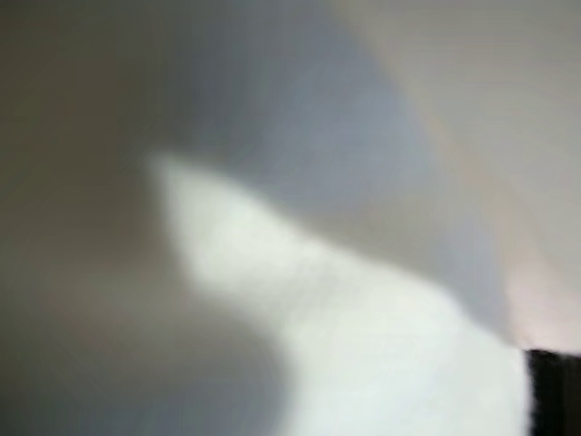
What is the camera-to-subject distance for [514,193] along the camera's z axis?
0.195 metres

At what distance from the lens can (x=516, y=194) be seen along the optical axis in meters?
0.195
